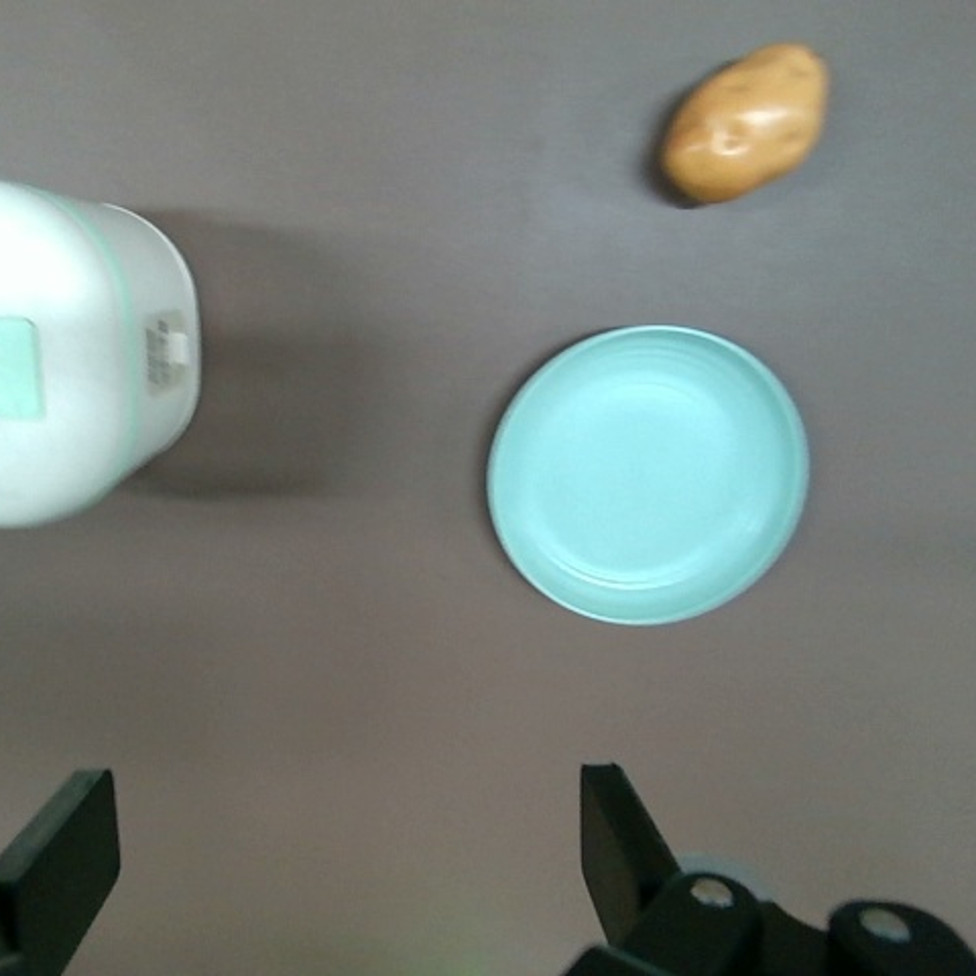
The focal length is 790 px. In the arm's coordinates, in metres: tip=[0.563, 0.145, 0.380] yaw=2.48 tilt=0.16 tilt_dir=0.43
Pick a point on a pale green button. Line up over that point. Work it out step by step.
Pale green button: at (5, 336)
Going straight down, the gripper lands at: (436, 413)
Gap right in the image ≈ -0.180 m
Gap up in the image ≈ 0.069 m
Image right, in the arm's axes = (cos(yaw), sin(yaw)) = (cos(2.48), sin(2.48)) = (-0.789, 0.614)
Image up, in the arm's axes = (-sin(yaw), cos(yaw)) = (-0.614, -0.789)
Move = gap right * image right + gap up * image up = -0.180 * (-0.789, 0.614) + 0.069 * (-0.614, -0.789) = (0.100, -0.165) m
New position = tip + move = (0.563, 0.145) + (0.100, -0.165) = (0.663, -0.020) m
Distance to move = sqrt(0.100^2 + (-0.165)^2) = 0.193 m
Already lined up (within 0.02 m)? 0.193 >= 0.02, so no
